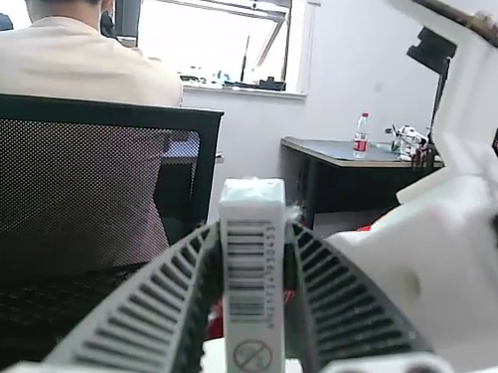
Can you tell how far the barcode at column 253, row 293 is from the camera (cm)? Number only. 12.1
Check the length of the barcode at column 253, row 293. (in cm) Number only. 2.8
